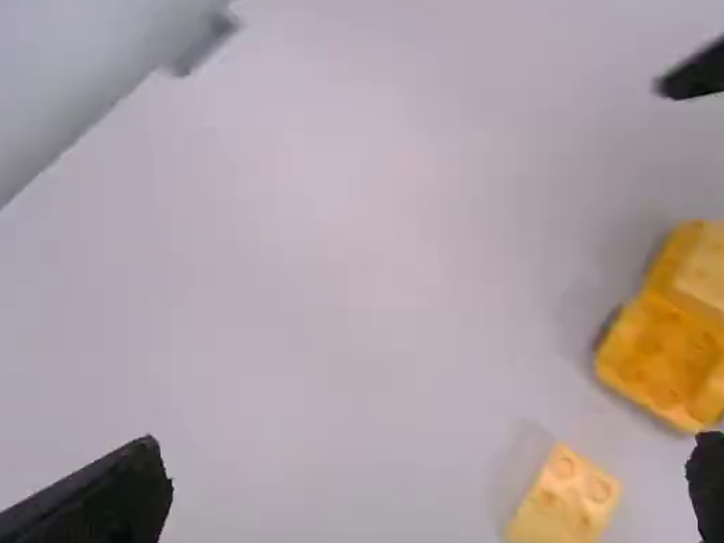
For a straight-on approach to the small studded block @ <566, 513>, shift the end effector 0.057 metres right and 0.114 metres down.
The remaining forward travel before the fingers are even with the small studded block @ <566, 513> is 0.083 metres.
